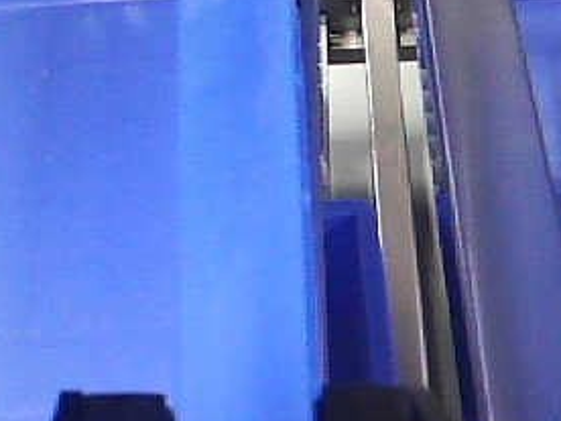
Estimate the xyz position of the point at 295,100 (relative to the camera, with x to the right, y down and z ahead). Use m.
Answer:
(0.002, -0.013, 0.120)

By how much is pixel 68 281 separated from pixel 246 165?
0.183m

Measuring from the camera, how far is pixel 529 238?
13.79 inches

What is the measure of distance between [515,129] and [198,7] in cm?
25.5

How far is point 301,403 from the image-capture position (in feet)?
0.363

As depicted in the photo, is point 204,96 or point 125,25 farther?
point 125,25

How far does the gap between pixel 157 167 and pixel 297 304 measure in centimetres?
20.0

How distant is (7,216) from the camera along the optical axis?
0.295 meters

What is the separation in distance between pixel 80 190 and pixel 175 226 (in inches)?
1.21

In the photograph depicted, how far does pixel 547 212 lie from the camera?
35.6 centimetres

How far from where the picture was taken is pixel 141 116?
311mm

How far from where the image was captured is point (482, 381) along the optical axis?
0.318 m

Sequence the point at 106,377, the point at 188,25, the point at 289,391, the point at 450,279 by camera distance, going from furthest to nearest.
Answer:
the point at 450,279 → the point at 106,377 → the point at 188,25 → the point at 289,391

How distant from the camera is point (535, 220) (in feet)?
1.165

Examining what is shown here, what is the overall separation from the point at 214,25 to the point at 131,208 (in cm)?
17.2

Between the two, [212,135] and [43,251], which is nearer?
[212,135]

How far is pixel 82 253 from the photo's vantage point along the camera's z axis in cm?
29.1

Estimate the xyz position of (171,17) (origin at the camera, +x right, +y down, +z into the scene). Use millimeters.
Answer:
(-36, -65, 335)

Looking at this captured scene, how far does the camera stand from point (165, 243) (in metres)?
0.299

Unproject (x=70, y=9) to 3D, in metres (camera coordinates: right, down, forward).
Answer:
(-0.067, -0.065, 0.317)

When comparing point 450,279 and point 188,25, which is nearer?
point 188,25

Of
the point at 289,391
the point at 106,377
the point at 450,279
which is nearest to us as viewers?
the point at 289,391

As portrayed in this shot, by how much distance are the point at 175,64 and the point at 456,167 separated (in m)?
0.114
